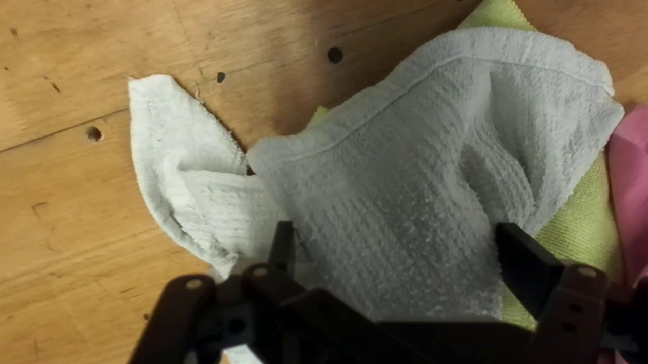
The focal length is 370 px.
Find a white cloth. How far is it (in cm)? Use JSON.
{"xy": [453, 152], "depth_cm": 15.3}
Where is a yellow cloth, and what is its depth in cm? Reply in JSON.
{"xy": [579, 236], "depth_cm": 18.2}
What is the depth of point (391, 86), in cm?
16.8
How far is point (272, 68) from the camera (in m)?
0.23
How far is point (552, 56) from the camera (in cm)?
17.2
